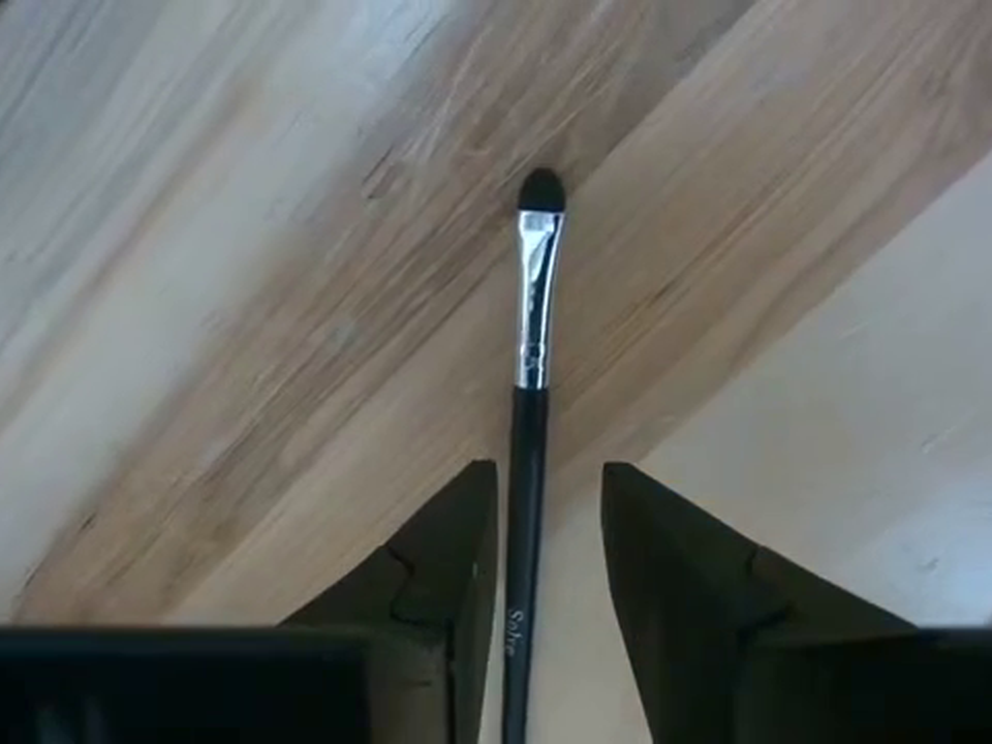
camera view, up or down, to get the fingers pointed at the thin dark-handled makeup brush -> Up.
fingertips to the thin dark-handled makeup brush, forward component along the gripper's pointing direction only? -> 2cm.
